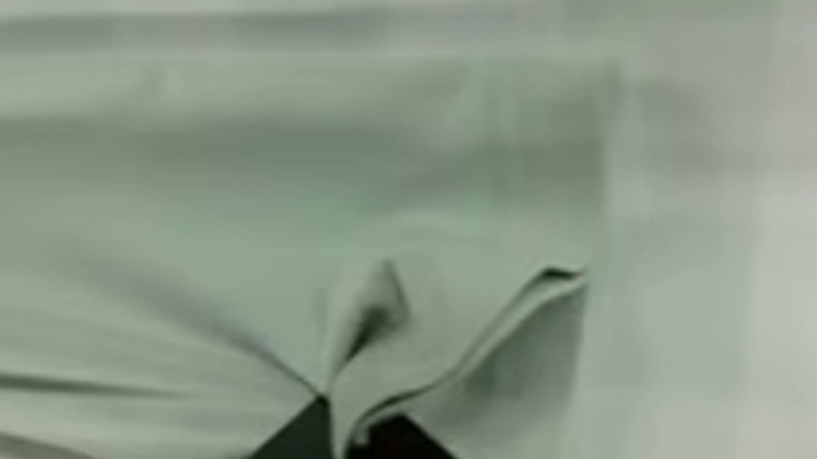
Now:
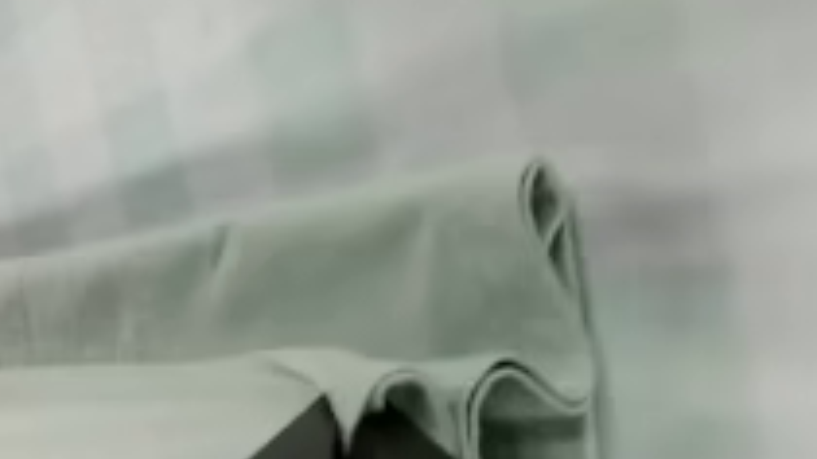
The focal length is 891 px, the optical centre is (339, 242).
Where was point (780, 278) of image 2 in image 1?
[759, 243]
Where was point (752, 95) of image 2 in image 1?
[787, 69]
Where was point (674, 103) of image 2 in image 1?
[706, 59]
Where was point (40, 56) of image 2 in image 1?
out of view
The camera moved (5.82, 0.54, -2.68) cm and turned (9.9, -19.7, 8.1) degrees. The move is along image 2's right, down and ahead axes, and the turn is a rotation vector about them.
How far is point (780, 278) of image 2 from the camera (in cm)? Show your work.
Same point in image 1: (759, 243)
Lens distortion: small
Without the rotation = (759, 243) rotated by (-9.9, 19.7, -8.1) degrees = (1242, 318)
Disparity in x = 1242 - 780 = 462 px
Pixels from centre = 1242 - 339 = 903 px
Depth = (focal length * move right - pixels from centre * move ahead) / disparity = (891 * 5.82 - 903 * (-2.68)) / 462 = (5185.62 - (-2420.04)) / 462 = 7605.66 / 462 = 16.5 cm
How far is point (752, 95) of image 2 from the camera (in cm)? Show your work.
Same point in image 1: (787, 69)
Lens distortion: small
Without the rotation = (787, 69) rotated by (-9.9, 19.7, -8.1) degrees = (1221, 98)
Disparity in x = 1221 - 752 = 469 px
Pixels from centre = 1221 - 339 = 882 px
Depth = (focal length * move right - pixels from centre * move ahead) / disparity = (891 * 5.82 - 882 * (-2.68)) / 469 = (5185.62 - (-2363.76)) / 469 = 7549.38 / 469 = 16.1 cm
